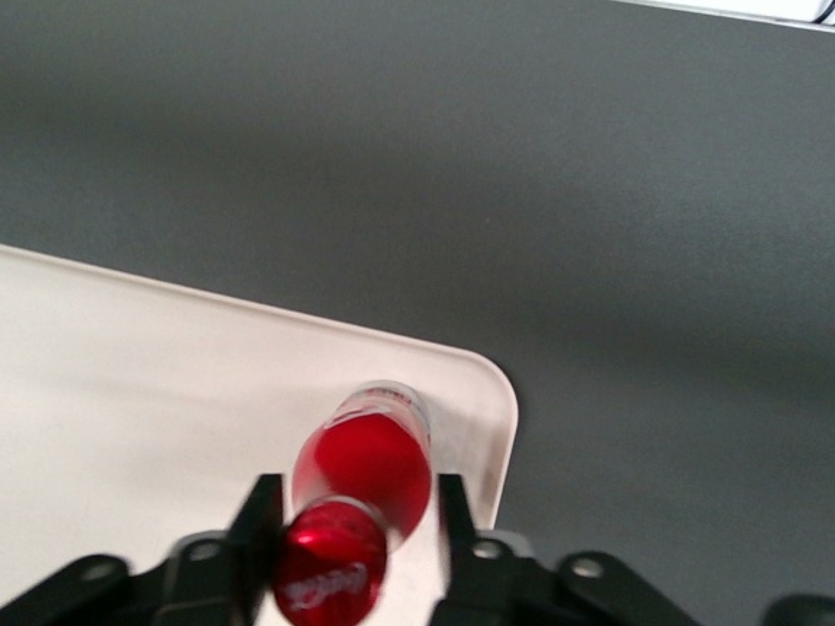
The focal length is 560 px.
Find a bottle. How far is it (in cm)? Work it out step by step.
Pixel: (363, 471)
Edge pixels: (292, 477), (410, 536)
Span in pixels = sqrt((410 - 292)^2 + (536 - 477)^2) = 132 px
Actual span: about 4.3 cm
Depth = focal length * actual span / span in pixels = 560 * 4.3 / 132 = 18.2 cm
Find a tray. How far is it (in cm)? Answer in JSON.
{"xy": [106, 412], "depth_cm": 32.0}
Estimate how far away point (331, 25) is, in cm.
32.0
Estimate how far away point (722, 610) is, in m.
0.30
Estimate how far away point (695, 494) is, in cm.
30.3
